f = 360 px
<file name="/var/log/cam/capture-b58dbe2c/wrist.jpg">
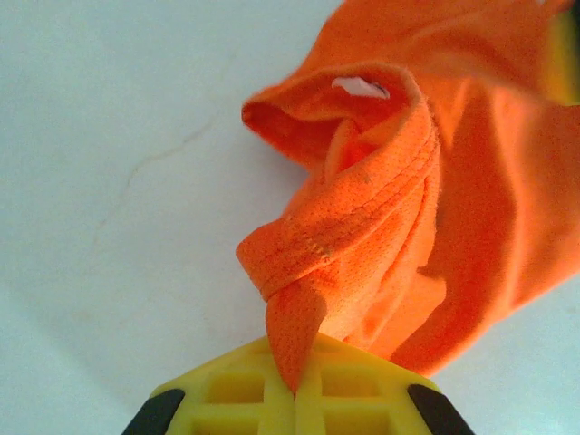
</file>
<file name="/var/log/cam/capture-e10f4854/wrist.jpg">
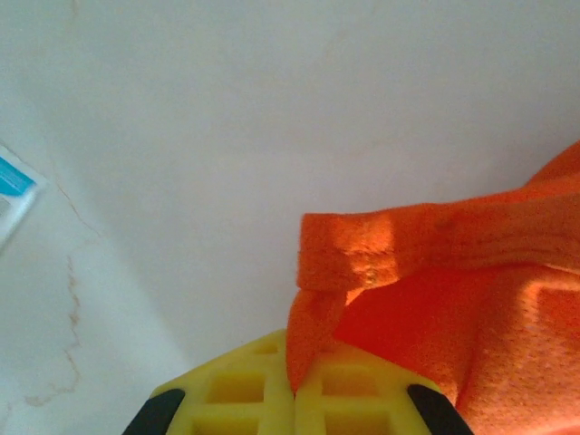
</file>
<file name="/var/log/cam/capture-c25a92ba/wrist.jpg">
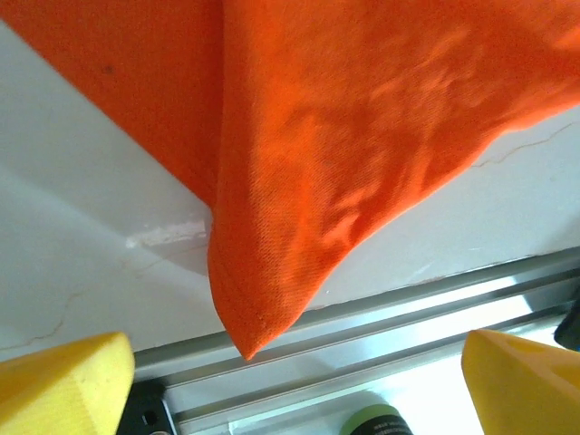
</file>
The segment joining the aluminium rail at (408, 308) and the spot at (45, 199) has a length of 20.2cm.
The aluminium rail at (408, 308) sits 22.2cm from the camera.
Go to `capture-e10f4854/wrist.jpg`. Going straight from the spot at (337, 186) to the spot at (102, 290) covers 16.2cm.
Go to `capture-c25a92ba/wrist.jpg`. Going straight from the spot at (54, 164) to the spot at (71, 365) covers 10.3cm.
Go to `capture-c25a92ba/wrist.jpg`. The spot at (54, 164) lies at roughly 14.5cm from the camera.
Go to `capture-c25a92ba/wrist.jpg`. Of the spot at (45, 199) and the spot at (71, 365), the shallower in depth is the spot at (71, 365).
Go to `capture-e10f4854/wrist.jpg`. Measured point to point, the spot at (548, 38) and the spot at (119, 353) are 31.6cm apart.
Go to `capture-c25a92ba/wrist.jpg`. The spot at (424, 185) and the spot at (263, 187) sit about 7.8cm from each other.
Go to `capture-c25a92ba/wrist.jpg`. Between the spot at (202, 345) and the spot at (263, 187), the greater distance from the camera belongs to the spot at (202, 345).
